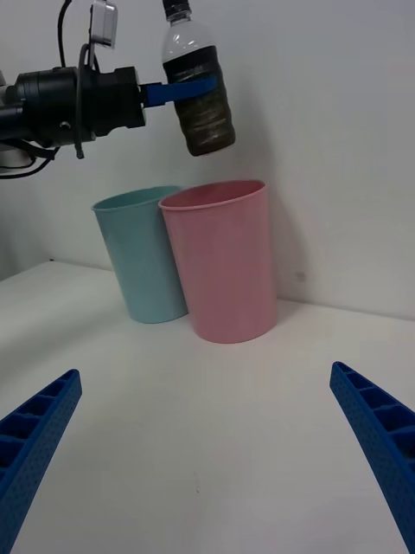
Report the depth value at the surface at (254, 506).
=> The camera is 30.3 cm from the surface at (254, 506).
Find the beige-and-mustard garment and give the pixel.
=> The camera can't see the beige-and-mustard garment from here.
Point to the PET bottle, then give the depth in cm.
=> (207, 123), 39.7 cm
